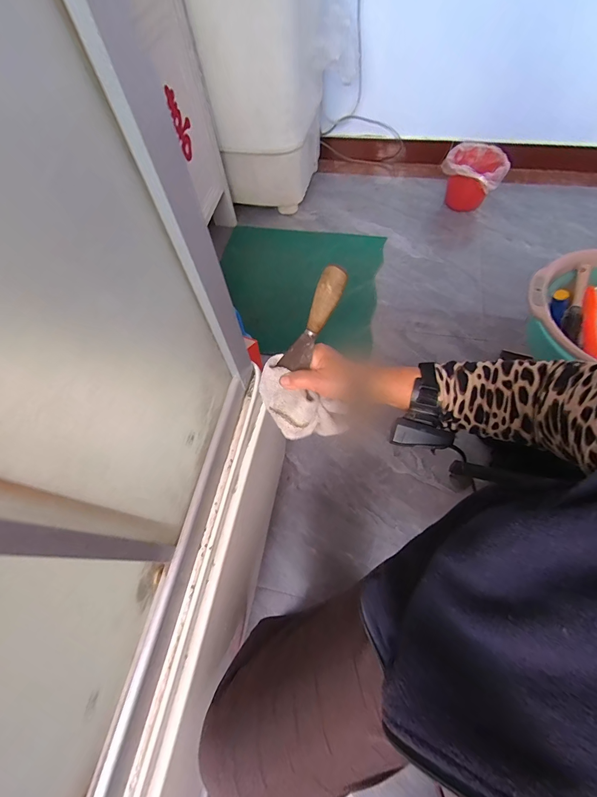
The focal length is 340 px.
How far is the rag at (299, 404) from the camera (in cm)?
46.4
